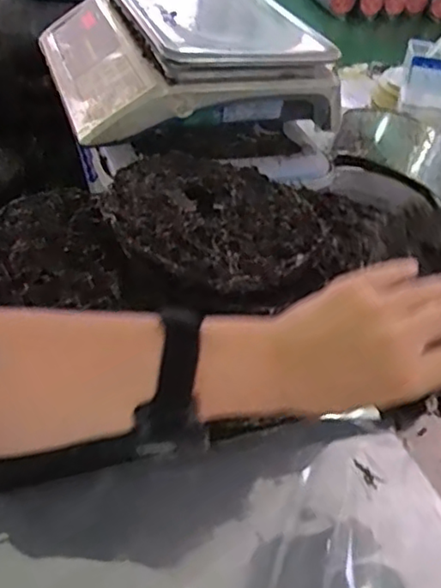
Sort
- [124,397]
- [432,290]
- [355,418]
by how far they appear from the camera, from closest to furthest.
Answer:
[124,397] → [432,290] → [355,418]

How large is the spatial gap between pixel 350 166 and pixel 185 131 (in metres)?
0.342

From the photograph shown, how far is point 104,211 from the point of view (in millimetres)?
538

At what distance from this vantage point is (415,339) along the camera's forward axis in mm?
378

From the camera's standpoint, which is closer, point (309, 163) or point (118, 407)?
point (118, 407)

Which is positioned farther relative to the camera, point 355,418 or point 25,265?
point 355,418

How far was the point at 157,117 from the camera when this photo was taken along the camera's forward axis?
68.9 cm

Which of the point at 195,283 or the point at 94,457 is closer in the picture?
the point at 195,283

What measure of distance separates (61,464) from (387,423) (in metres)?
0.336

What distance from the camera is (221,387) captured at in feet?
1.203

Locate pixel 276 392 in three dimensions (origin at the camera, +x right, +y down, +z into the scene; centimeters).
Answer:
(3.1, 5.6, 37.7)

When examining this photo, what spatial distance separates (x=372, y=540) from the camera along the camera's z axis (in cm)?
61.1

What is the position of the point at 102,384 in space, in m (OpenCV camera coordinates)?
(-0.064, 0.049, 0.343)

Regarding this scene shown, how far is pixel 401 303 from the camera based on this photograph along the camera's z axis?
1.267 feet

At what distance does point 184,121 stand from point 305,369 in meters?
0.461

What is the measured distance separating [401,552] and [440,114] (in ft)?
2.886

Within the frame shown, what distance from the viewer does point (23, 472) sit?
1.856 ft

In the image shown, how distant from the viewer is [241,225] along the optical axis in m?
0.563

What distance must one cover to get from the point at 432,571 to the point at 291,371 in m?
0.319

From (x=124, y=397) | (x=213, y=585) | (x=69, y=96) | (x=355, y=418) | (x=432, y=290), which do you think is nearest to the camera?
(x=124, y=397)

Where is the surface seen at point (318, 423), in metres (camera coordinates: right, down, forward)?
(0.097, 0.128, 0.668)

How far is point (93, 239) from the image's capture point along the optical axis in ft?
1.821

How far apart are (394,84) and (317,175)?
655 millimetres
